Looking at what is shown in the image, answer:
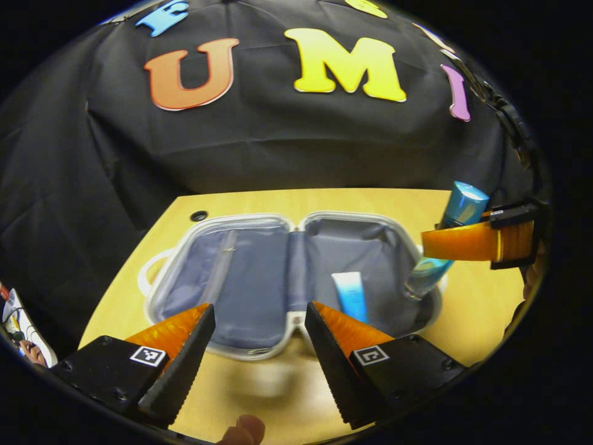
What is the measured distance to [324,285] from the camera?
1.008 ft

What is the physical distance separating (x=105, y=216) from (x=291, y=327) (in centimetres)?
69.4

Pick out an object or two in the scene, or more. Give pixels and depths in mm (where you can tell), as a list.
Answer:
- small tube (352, 296): 284 mm
- suitcase (241, 290): 255 mm
- table (253, 395)

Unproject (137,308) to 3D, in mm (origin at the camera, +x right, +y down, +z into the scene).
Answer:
(-277, 180, 232)

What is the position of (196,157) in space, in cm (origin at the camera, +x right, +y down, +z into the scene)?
(-29.4, -22.7, 50.3)

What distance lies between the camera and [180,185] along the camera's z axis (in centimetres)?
55.6

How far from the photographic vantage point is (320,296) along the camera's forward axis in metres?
0.287

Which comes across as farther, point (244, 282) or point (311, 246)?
point (311, 246)

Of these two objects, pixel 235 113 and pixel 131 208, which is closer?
pixel 235 113

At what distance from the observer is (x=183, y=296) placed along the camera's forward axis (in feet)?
0.759

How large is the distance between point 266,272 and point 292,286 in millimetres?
60

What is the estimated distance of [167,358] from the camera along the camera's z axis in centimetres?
5.3

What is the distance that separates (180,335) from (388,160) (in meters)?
0.667

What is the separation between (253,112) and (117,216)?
0.594 m

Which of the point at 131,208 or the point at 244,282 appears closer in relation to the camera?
the point at 244,282

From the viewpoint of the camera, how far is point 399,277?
0.303m

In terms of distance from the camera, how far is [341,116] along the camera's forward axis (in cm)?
46.4

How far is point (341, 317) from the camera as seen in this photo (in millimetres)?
116
